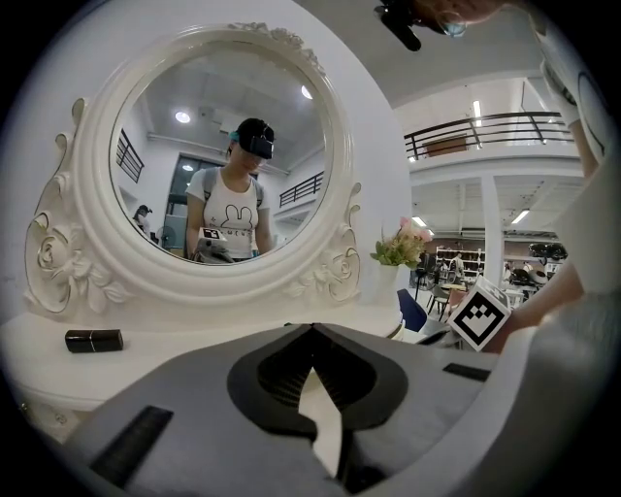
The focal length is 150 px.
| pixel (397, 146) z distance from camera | 28.2in |
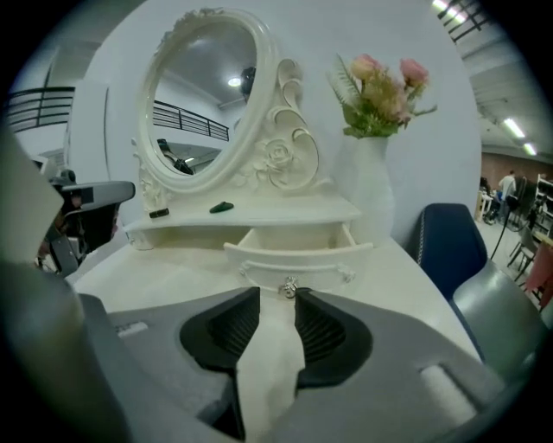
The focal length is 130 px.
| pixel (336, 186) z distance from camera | 10.7in |
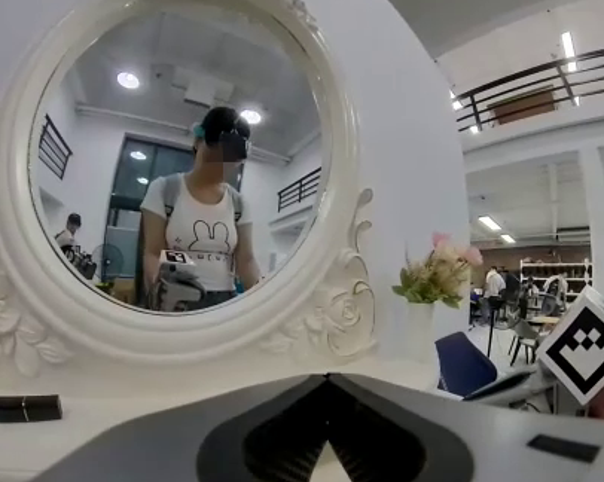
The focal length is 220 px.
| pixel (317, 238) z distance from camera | 13.6in |
